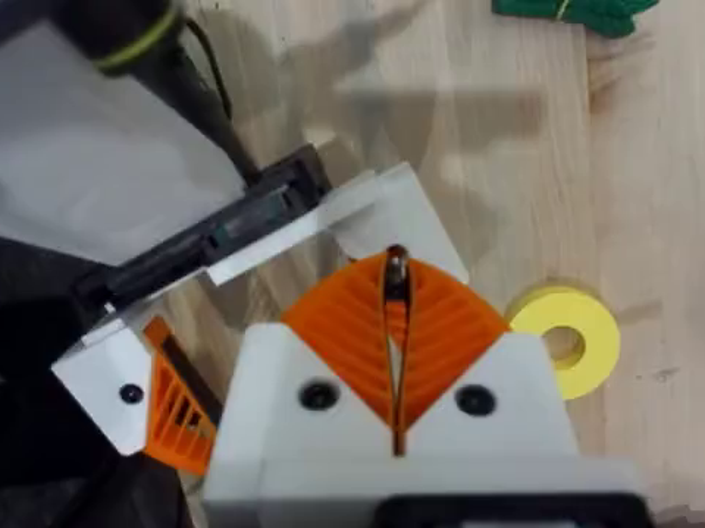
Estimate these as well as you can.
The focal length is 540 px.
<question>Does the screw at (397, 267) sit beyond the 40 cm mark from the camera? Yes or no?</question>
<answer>No.</answer>
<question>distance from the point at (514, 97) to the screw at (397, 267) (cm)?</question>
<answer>Approximately 25.2 cm.</answer>
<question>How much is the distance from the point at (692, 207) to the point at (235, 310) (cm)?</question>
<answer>Approximately 34.8 cm.</answer>
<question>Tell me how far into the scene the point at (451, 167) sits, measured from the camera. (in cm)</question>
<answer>Approximately 37.9 cm.</answer>
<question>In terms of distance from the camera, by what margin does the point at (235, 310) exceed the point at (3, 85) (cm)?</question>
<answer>Approximately 30.8 cm.</answer>
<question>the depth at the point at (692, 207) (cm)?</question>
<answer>Approximately 37.8 cm.</answer>
